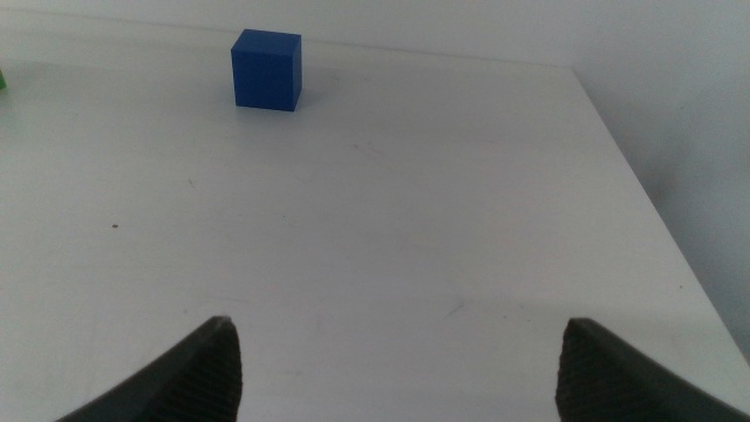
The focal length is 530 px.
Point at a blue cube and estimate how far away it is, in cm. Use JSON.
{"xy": [266, 52], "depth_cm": 44.0}
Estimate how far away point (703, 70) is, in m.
0.58
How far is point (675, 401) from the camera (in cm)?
8.1
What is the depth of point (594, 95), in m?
0.63
